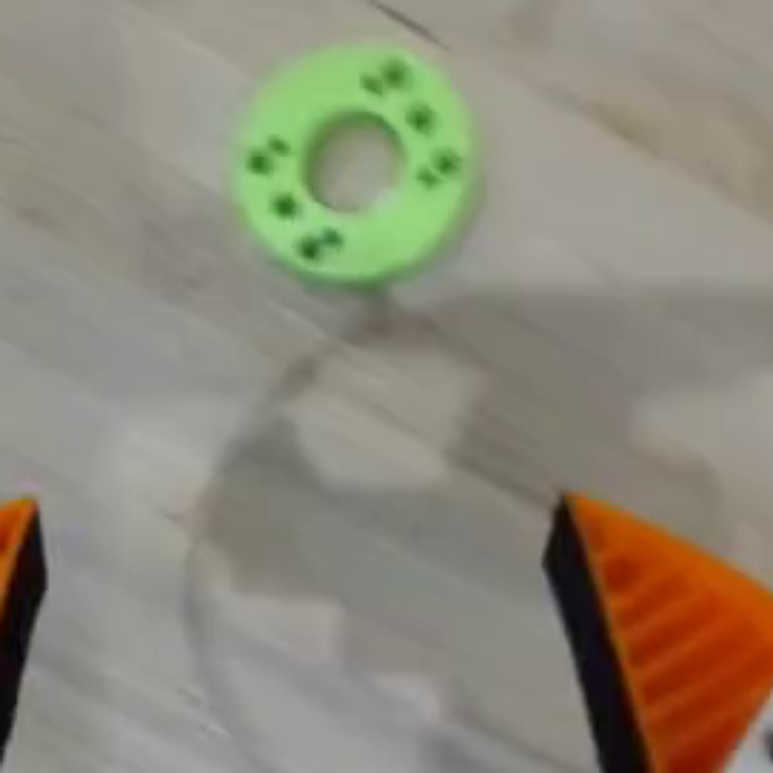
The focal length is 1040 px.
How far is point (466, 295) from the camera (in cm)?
40.5
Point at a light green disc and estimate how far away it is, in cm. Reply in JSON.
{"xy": [355, 84], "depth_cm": 38.1}
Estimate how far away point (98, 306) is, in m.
0.420
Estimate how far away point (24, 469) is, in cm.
43.0
